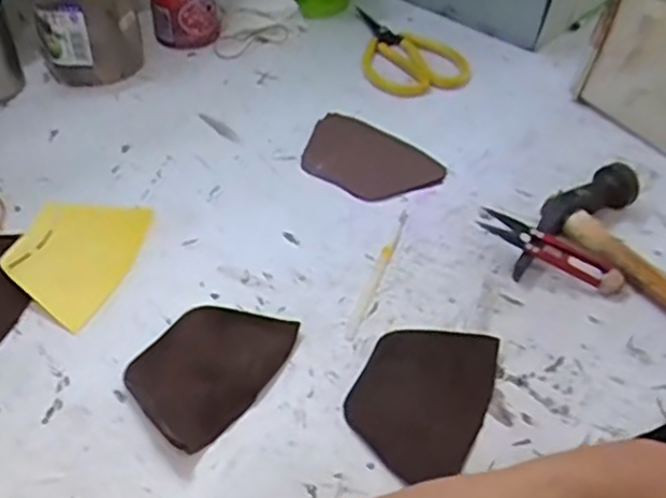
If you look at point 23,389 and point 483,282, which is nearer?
point 23,389

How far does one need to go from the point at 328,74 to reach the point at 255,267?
28.6 centimetres

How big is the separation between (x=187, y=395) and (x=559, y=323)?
236 mm

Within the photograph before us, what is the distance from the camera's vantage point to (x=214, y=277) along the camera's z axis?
44.2cm

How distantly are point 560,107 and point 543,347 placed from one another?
0.264m

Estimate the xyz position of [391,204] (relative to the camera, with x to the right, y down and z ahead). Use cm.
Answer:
(4.4, -3.4, 50.4)

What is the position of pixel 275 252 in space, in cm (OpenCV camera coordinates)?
(-4.0, 0.3, 46.1)

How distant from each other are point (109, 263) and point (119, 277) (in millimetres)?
14

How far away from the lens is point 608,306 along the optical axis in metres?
0.438

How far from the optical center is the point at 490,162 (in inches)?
21.45

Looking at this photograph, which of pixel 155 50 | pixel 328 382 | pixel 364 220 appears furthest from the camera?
pixel 155 50

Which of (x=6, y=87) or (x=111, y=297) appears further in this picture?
(x=6, y=87)

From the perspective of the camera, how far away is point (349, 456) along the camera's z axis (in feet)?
1.162

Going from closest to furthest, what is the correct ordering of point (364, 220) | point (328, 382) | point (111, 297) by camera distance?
point (328, 382)
point (111, 297)
point (364, 220)

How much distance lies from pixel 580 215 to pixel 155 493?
0.331 meters

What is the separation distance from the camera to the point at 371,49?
2.210ft

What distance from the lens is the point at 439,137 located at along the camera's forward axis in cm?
54.8

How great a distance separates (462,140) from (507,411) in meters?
0.254

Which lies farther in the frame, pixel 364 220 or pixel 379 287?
pixel 364 220

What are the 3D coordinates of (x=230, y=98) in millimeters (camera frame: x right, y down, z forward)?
(-93, -137, 603)

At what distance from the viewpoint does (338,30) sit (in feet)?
2.328

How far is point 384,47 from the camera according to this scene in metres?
0.681

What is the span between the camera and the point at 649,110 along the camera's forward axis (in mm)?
534
